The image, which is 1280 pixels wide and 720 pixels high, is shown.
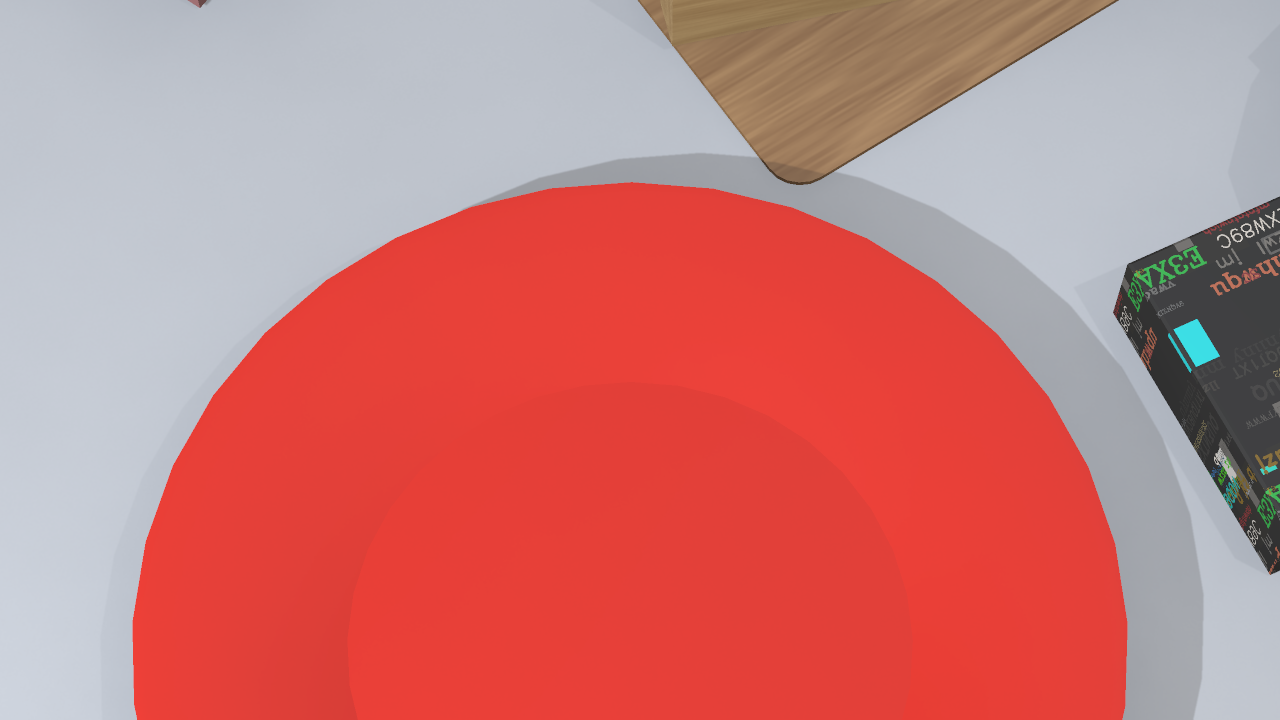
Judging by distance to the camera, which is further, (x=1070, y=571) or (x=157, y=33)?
(x=157, y=33)

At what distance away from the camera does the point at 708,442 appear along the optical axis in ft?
2.788

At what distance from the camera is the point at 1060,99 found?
89.6cm

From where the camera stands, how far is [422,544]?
83.8 cm

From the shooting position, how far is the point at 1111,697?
808 mm

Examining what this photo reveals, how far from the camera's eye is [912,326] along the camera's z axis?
0.852 metres

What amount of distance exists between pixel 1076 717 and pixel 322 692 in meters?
0.187

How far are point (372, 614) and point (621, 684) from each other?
0.066m

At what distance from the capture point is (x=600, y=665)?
824 mm

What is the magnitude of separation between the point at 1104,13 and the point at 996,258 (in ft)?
0.271

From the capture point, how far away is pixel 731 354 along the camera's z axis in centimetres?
85.6

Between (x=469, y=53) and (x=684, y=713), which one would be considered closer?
(x=684, y=713)

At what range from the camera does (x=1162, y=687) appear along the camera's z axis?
82.6 centimetres

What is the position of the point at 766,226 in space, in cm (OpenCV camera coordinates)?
(3.3, -3.5, 86.3)

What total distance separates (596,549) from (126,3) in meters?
0.210

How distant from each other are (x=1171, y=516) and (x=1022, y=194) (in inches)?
3.91

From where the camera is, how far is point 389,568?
835mm

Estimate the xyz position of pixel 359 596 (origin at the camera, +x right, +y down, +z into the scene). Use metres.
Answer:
(-0.071, 0.060, 0.832)

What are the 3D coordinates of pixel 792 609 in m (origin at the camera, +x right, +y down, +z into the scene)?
(0.039, 0.063, 0.831)

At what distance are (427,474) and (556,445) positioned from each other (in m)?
0.034

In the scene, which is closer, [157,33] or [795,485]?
[795,485]
